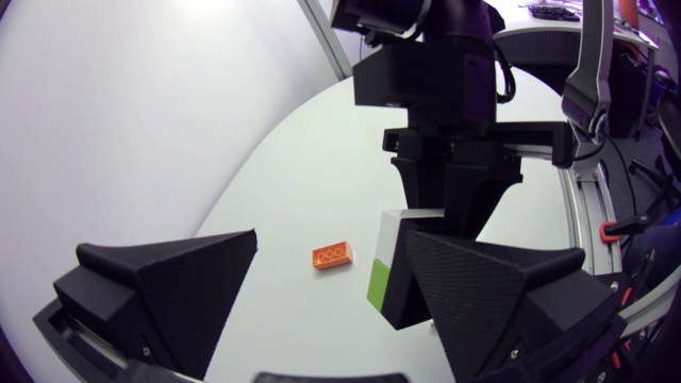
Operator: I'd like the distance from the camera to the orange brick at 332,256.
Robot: 14.8 inches
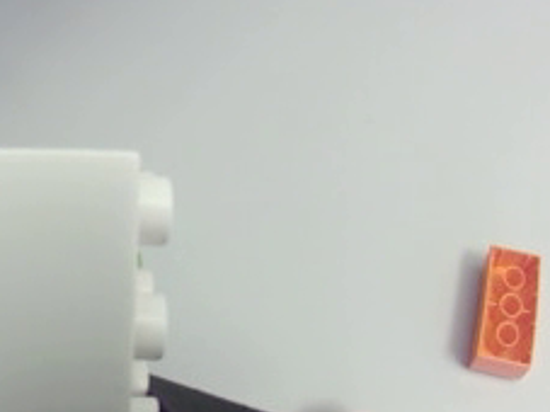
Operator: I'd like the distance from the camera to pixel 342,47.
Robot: 16.7 inches
